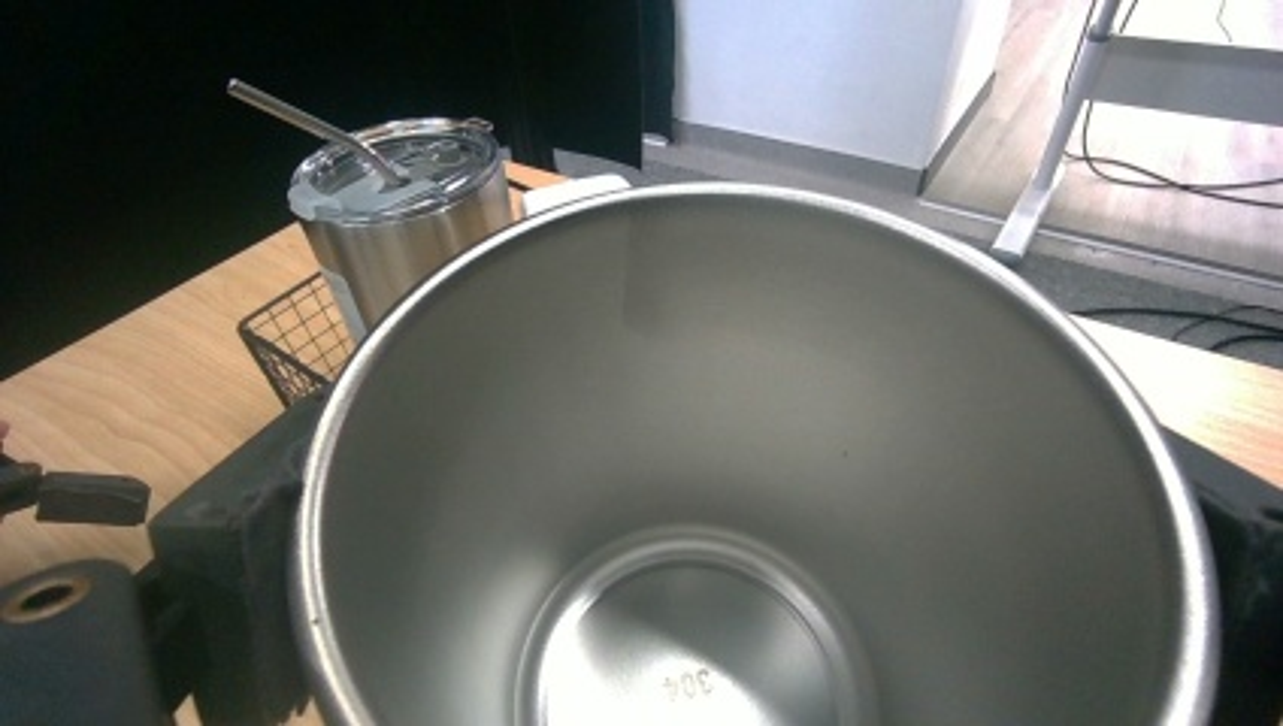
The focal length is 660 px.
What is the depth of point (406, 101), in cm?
127.9
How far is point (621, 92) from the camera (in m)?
1.500
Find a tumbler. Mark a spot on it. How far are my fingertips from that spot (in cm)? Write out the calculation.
Where the fingertips would meet: pixel (692, 400), depth ≈ 11.2 cm
Tumbler: pixel (403, 213), depth ≈ 25.4 cm
Ahead = object depth - fingertip depth = 25.4 - 11.2 = 14.2 cm
Right of the fingertips ≈ -10.0 cm
Down from the fingertips ≈ -6.4 cm
Distance = sqrt(ahead^2 + right^2 + down^2) = sqrt(14.2^2 + (-10.0)^2 + (-6.4)^2) = 18.5 cm
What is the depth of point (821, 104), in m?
1.801
